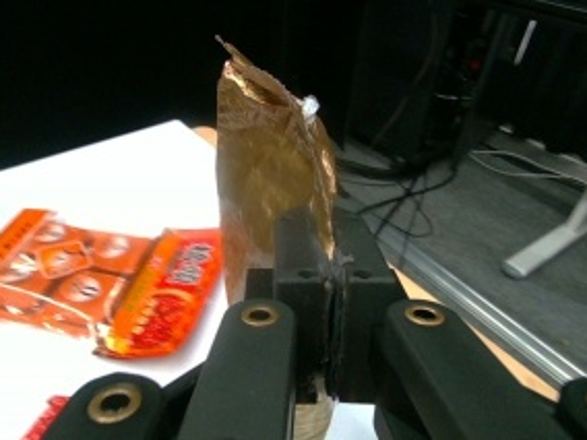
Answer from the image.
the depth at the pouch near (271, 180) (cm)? 11.8
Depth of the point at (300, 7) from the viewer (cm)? 151.0
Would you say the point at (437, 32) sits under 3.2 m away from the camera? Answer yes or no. Yes.
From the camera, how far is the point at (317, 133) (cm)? 10.4
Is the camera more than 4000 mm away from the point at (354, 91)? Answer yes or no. No.
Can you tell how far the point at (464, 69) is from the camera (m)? 1.785
